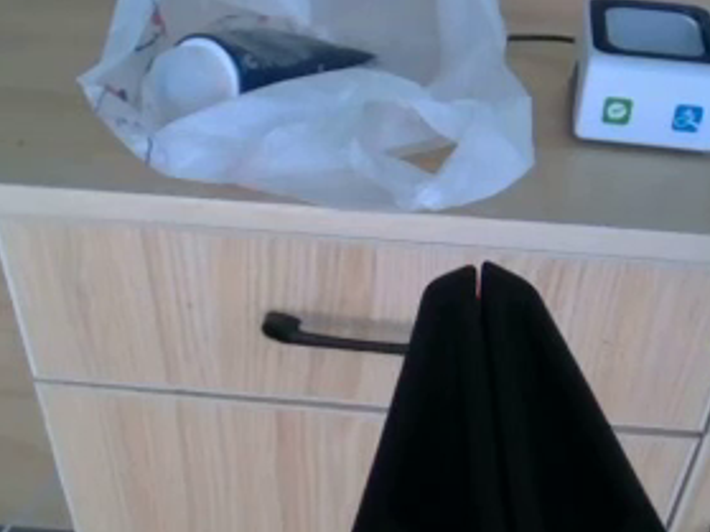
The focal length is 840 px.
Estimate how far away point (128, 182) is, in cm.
47.7
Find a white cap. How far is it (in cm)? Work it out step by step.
Position in the image: (192, 82)
Edges: (144, 94), (229, 60)
Span in pixels = √((229 - 144)² + (94 - 60)²) = 92 px
True span ≈ 5.5 cm
Distance = focal length · true span / span in pixels = 840 · 5.5 / 92 = 50.2 cm
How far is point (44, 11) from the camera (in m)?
0.70
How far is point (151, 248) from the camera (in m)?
0.49
